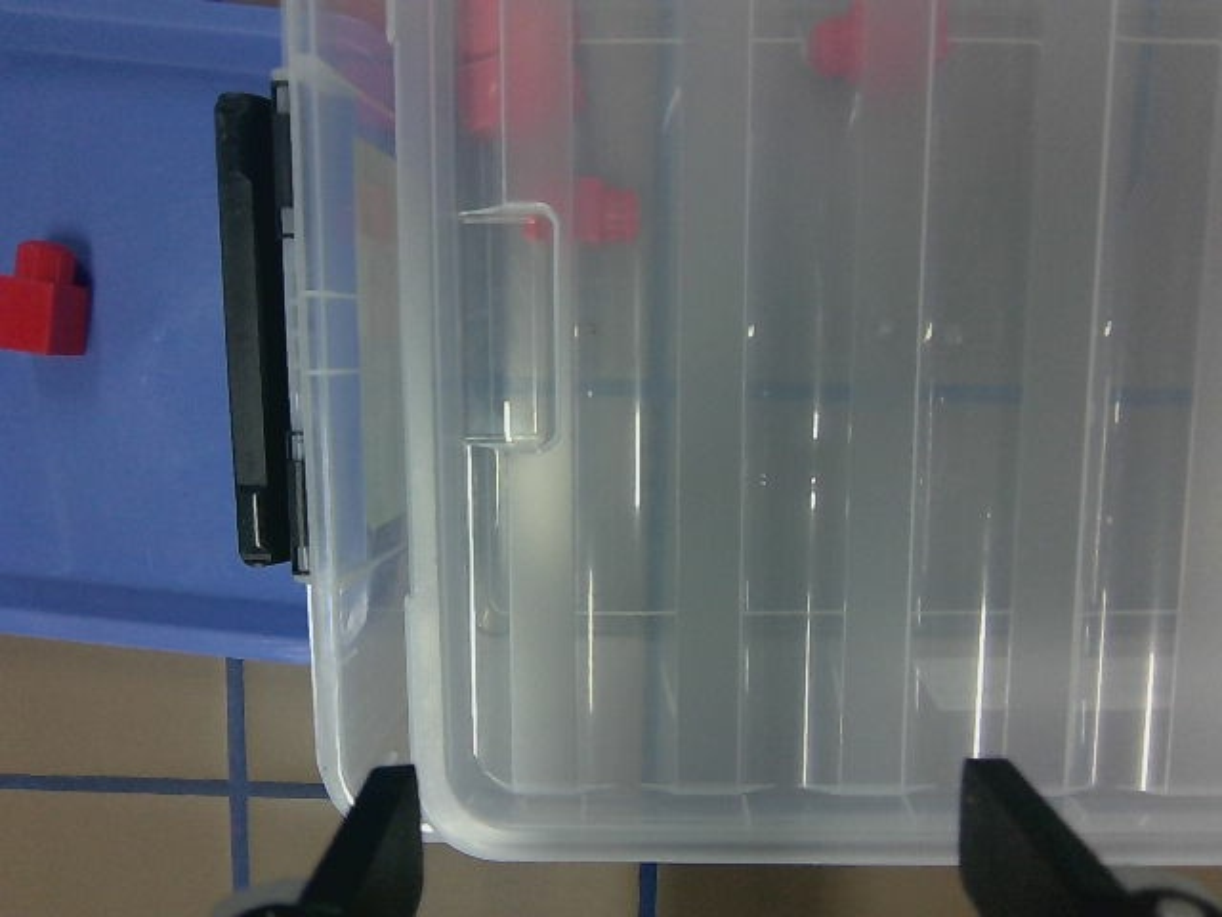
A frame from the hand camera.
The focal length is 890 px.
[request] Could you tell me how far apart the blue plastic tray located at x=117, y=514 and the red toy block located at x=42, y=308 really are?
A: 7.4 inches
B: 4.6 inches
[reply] B
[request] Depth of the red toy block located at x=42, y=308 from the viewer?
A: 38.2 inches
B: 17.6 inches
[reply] B
